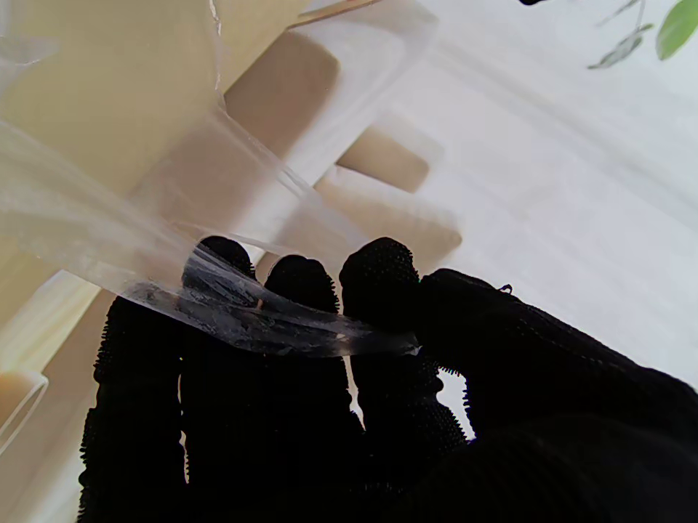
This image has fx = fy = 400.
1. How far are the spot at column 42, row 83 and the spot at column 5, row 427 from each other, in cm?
~39.8 cm
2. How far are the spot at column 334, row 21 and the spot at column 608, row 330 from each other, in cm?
~64.9 cm
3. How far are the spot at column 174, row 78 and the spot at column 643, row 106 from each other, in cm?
~77.0 cm
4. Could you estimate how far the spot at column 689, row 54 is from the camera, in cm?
Roughly 74.2 cm.
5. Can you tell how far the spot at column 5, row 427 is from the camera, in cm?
I'd say 44.6 cm.
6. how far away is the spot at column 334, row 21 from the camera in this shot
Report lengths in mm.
Depth: 675 mm.
